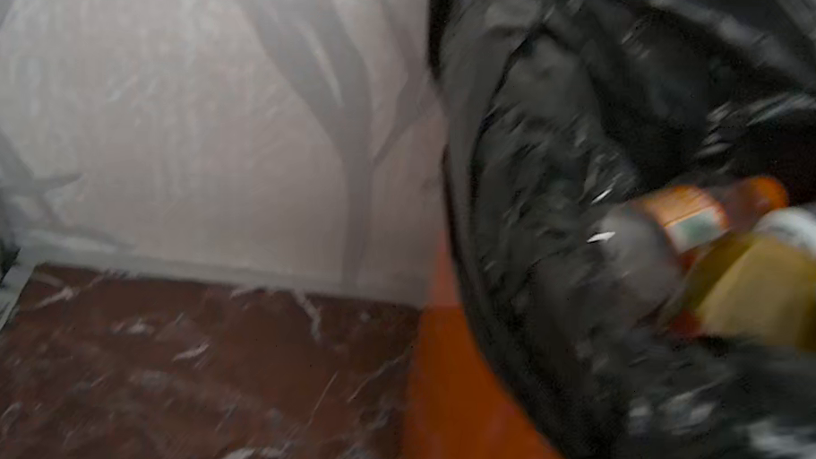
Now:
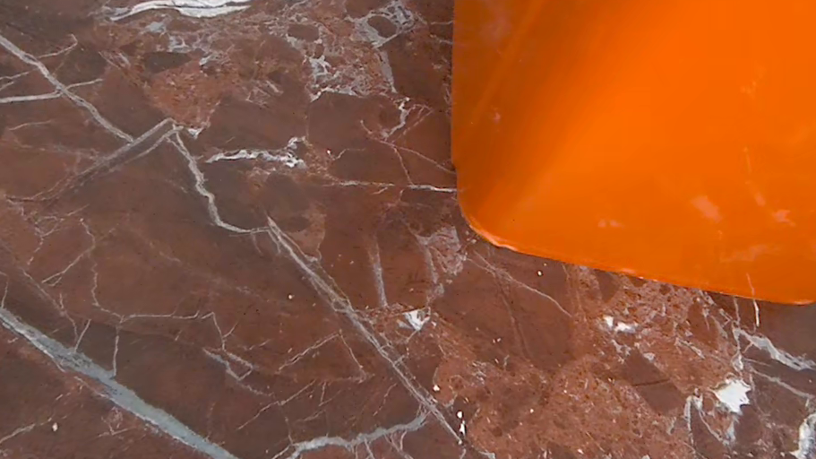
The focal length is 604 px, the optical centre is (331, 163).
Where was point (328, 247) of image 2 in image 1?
out of view
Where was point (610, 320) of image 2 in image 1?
out of view
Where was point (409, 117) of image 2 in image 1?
out of view
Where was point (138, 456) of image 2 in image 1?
out of view
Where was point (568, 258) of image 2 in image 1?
out of view
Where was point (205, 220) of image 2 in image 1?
out of view
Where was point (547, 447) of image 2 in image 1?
out of view
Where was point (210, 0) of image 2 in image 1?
out of view
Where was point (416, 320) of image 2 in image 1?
out of view
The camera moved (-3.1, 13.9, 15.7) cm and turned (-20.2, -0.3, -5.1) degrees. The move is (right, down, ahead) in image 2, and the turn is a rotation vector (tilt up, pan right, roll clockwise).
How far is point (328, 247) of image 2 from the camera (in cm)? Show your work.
Same point in image 1: out of view, so can't triangulate
Depth: about 32.4 cm
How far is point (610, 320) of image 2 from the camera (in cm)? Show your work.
Same point in image 1: out of view, so can't triangulate
Depth: about 32.8 cm
